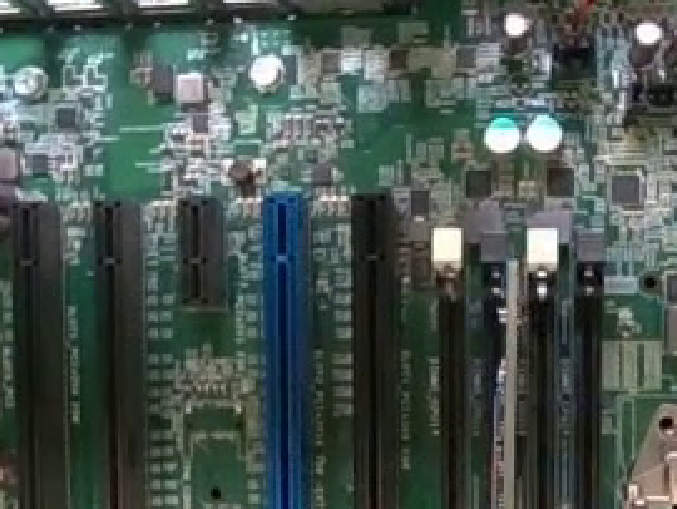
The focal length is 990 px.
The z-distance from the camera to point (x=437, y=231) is 0.21 m.
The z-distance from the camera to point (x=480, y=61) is 0.24 m.
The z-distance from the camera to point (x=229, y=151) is 0.24 m.
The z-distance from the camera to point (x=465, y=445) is 0.23 m.
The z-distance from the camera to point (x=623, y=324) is 0.22 m.
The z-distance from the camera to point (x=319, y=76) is 0.24 m.
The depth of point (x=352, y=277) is 0.23 m.
